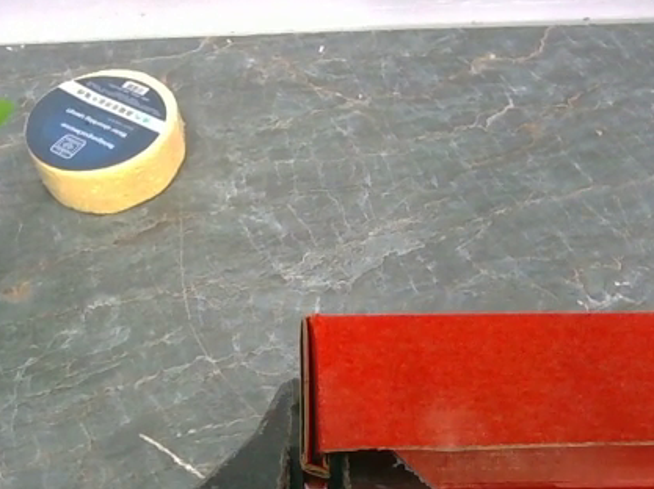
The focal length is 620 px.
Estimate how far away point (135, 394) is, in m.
0.349
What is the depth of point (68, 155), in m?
0.398
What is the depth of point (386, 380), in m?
0.096
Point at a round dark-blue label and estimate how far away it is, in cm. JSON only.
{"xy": [96, 123], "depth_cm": 41.4}
